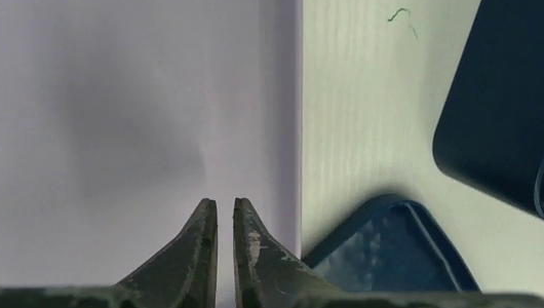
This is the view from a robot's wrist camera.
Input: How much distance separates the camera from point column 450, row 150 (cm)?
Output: 21.3 centimetres or so.
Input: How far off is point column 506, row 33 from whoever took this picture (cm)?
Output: Approximately 19.5 centimetres.
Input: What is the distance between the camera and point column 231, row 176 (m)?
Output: That's 0.176 metres.
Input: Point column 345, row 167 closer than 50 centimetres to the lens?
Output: Yes
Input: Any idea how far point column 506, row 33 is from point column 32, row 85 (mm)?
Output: It's about 187 millimetres.
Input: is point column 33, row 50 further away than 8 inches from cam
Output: No
